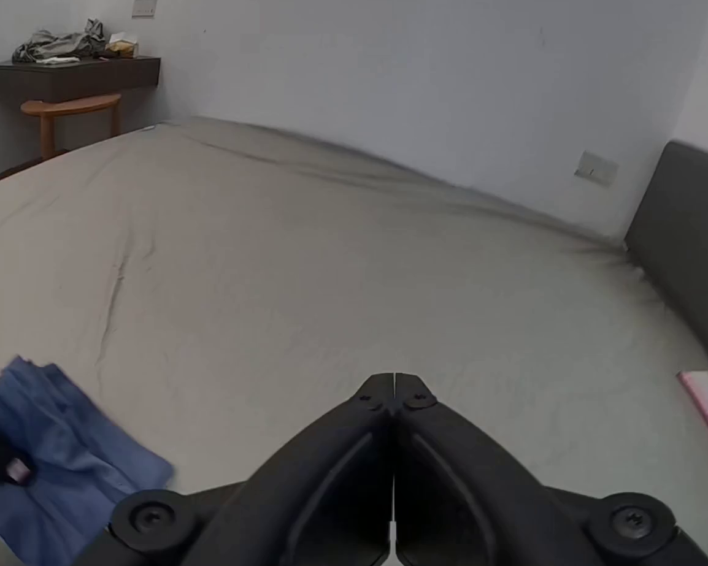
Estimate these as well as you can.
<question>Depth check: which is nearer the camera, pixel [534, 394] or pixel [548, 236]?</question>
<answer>pixel [534, 394]</answer>
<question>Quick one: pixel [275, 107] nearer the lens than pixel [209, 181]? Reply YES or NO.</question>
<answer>NO</answer>
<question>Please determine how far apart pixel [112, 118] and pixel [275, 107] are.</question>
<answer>72.0 centimeters</answer>
